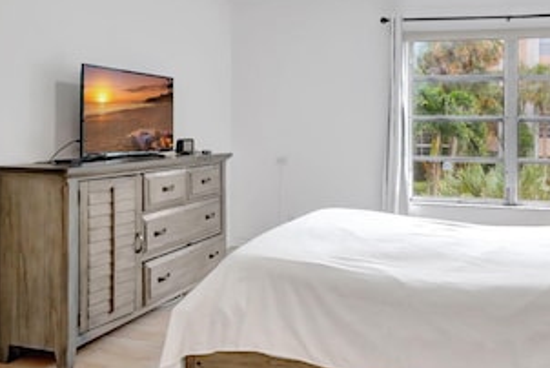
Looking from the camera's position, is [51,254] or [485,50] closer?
[51,254]

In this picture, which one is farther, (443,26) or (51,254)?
(443,26)

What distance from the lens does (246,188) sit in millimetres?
5556

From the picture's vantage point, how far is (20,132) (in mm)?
3272

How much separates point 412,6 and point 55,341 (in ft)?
12.6

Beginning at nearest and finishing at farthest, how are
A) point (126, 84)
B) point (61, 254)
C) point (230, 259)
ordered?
point (230, 259)
point (61, 254)
point (126, 84)

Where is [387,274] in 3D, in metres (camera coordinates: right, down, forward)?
(0.45, 0.36, 2.16)

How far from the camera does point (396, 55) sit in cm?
481

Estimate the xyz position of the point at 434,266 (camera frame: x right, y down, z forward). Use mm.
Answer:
(683, 350, 2277)

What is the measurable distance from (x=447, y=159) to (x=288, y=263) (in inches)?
122

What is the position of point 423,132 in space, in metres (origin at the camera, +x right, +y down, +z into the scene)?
(1.41, -0.49, 5.01)

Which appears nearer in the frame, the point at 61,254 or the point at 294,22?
the point at 61,254

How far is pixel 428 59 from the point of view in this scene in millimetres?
4935

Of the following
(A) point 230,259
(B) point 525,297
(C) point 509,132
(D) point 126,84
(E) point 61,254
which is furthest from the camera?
(C) point 509,132

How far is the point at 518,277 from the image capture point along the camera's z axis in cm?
203

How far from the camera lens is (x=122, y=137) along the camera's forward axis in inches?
146

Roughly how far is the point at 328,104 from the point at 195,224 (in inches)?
75.6

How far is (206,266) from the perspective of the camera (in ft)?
13.7

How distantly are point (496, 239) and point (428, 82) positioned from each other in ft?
8.44

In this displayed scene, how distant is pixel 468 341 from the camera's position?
6.44ft

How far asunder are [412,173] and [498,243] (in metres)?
2.39

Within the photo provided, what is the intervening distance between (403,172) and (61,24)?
2957 mm

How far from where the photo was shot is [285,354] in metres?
2.24
